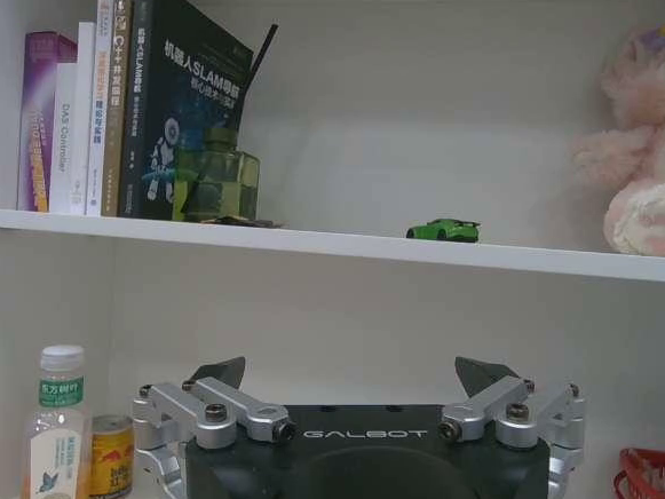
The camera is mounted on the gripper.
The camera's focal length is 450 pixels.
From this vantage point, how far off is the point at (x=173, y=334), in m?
Somewhere near 0.661 meters.
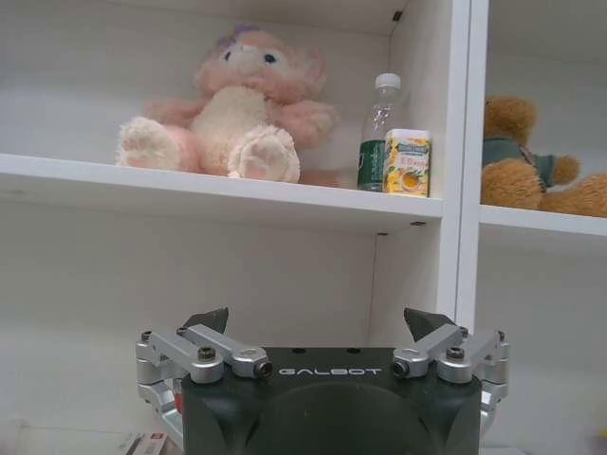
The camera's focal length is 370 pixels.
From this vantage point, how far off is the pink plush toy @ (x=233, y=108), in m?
Somewhere near 0.466 meters.
